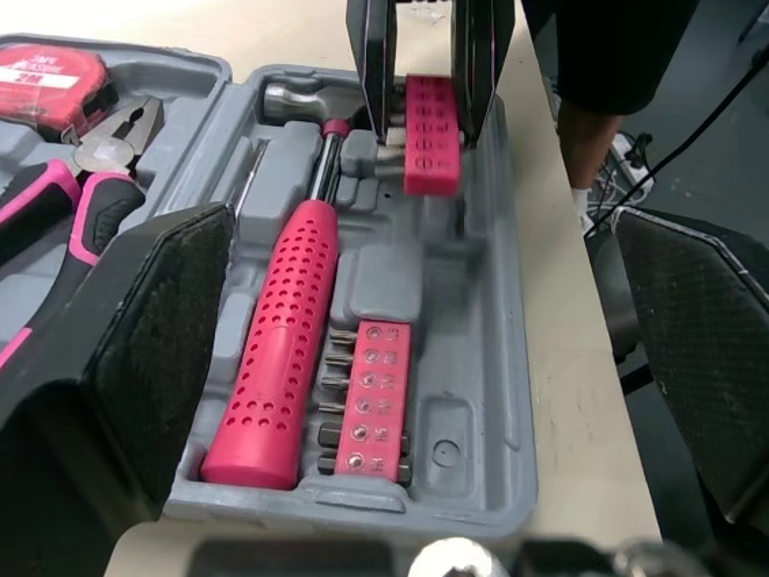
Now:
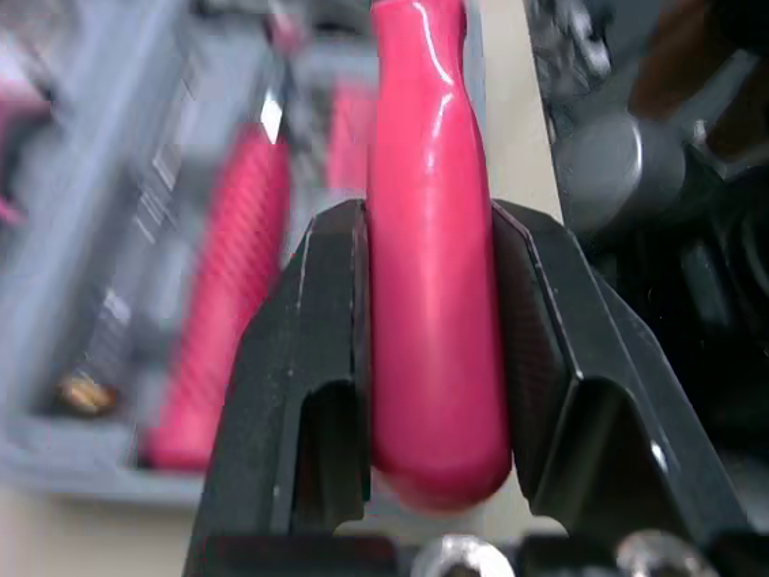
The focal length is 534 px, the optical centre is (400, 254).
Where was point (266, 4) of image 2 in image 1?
[319, 101]
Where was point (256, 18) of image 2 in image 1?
[310, 113]
